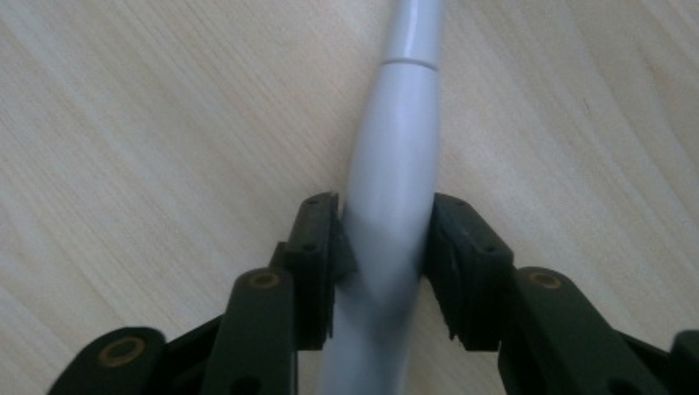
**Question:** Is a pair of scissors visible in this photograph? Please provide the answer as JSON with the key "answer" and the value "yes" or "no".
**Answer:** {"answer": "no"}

**Question:** Between pixel x=25, y=295 and the white electric toothbrush at pixel x=394, y=157, which is at greater depth?
**Answer:** In this photo, of pixel x=25, y=295 and the white electric toothbrush at pixel x=394, y=157, the more distant one is pixel x=25, y=295.

**Question:** Depth of pixel x=170, y=239 from the viewer?
**Answer:** From the lens, pixel x=170, y=239 is about 11.9 centimetres away.

**Question:** how far away is pixel x=556, y=92 from the camera in this shot
**Answer:** Pixel x=556, y=92 has a depth from the camera of 11.3 centimetres.

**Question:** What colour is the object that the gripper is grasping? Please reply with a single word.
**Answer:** White

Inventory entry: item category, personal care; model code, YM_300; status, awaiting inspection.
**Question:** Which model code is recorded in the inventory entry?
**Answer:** The recorded model code is YM_300.

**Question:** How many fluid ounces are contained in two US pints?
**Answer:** 32 US fluid ounces

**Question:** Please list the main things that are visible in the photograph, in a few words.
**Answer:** Smooth tapered white object, black gripper jaws, light wood-grain surface

**Question:** Guess how far pixel x=556, y=91 is from the lens.
**Answer:** Seen from the camera, pixel x=556, y=91 lies at a depth of 11.3 centimetres.

